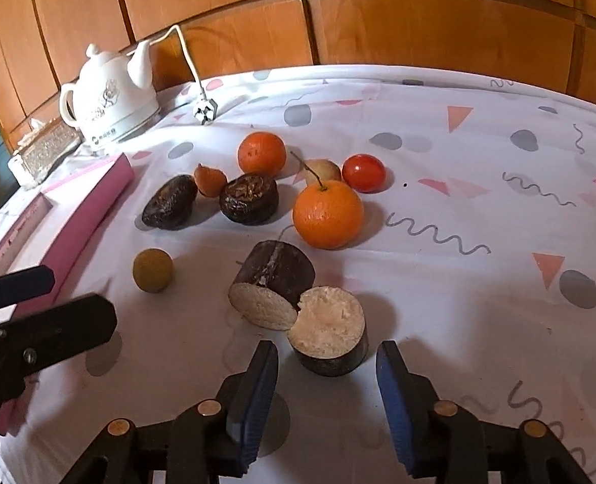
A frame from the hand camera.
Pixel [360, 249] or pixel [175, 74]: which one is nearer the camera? Pixel [360, 249]
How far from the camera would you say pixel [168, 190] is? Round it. ~21cm
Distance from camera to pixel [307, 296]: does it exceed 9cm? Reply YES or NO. YES
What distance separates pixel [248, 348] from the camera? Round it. ~14cm
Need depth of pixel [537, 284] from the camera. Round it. ~13cm
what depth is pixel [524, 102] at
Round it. ~29cm
